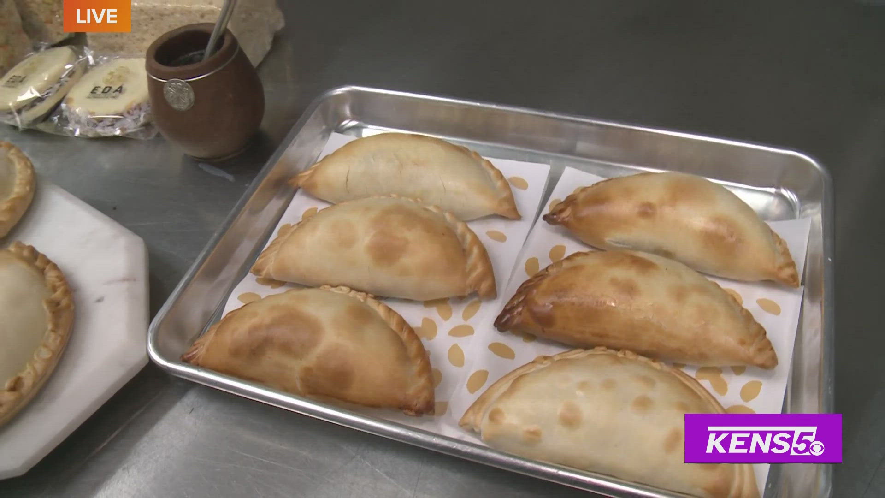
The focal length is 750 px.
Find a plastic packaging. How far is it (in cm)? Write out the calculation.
Pixel: (107, 102)
Edge pixels: (44, 130), (147, 83)
Span in the image = √((147 - 44)² + (130 - 83)²) = 113 px
Physical span ≈ 7.8 cm
Depth = focal length · physical span / span in the image = 750 · 7.8 / 113 = 51.8 cm
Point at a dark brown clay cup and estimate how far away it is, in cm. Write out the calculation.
Pixel: (203, 94)
Edge pixels: (170, 32), (235, 154)
Span in the image = √((235 - 170)² + (154 - 32)²) = 138 px
Physical span ≈ 8.1 cm
Depth = focal length · physical span / span in the image = 750 · 8.1 / 138 = 44.0 cm
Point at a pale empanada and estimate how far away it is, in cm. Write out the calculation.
Pixel: (638, 309)
Edge pixels: (519, 291), (765, 336)
Span in the image = √((765 - 519)² + (336 - 291)²) = 250 px
Physical span ≈ 12.2 cm
Depth = focal length · physical span / span in the image = 750 · 12.2 / 250 = 36.6 cm
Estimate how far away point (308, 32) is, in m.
0.62
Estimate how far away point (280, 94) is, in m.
0.56
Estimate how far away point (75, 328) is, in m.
0.38
